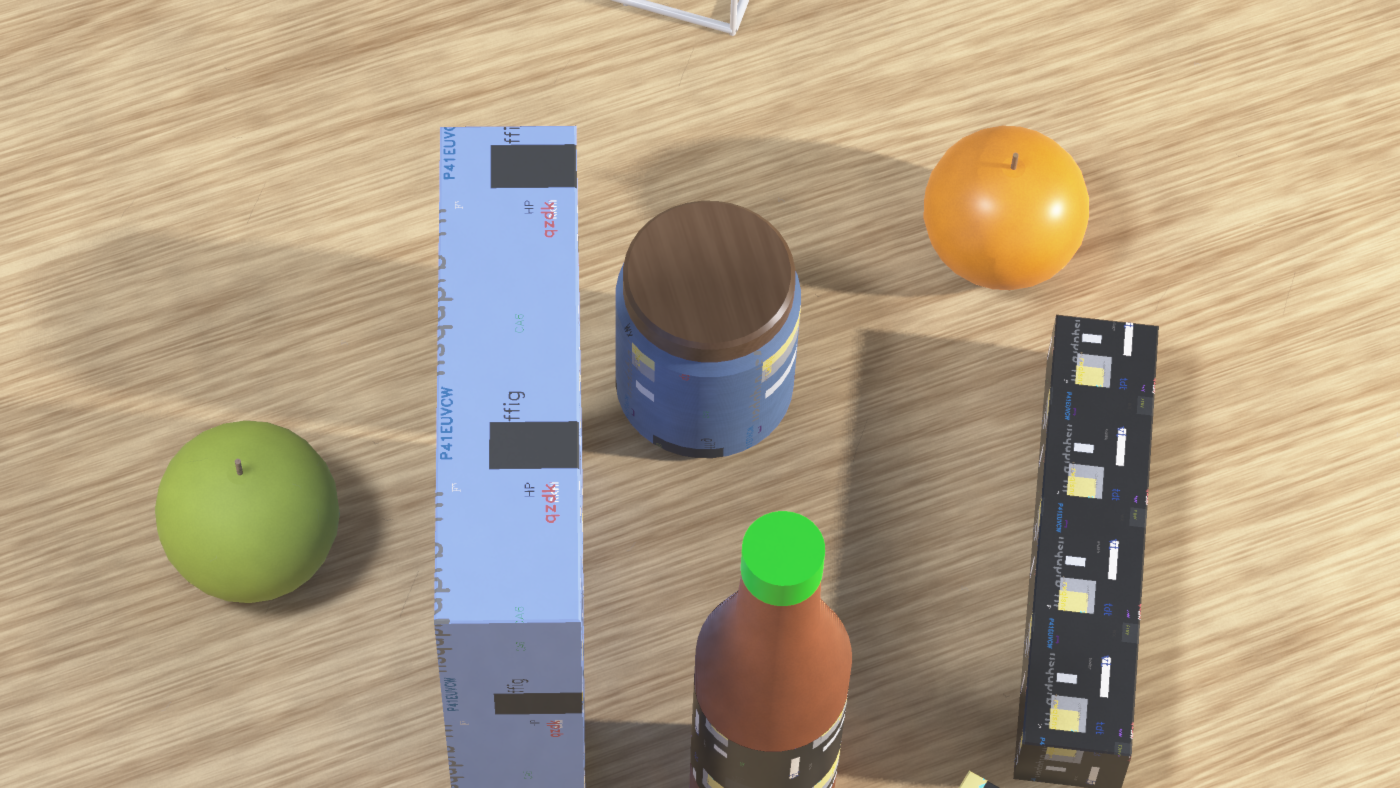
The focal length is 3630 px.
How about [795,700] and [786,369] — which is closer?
[795,700]

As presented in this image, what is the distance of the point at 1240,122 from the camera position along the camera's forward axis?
1672 mm

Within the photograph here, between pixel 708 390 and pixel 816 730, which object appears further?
pixel 708 390

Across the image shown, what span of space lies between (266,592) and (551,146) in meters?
0.274

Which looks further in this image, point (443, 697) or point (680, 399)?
point (680, 399)

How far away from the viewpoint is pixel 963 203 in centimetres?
157.9

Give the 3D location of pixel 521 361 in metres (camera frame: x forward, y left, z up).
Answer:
(1.297, 0.064, 0.012)

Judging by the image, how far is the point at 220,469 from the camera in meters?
1.497

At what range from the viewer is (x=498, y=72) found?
1.677 metres

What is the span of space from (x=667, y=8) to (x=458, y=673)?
49.7cm

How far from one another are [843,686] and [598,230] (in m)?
0.332

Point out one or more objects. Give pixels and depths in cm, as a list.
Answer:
- bottle (771, 669): 135.2 cm

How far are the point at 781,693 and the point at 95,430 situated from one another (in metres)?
0.382

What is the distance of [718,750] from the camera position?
1.412m

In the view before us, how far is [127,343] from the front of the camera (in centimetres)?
160.5

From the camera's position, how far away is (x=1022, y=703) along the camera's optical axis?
150.7 cm

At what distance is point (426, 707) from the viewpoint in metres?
1.524

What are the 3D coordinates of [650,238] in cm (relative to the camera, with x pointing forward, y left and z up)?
(152.1, 2.1, 6.5)
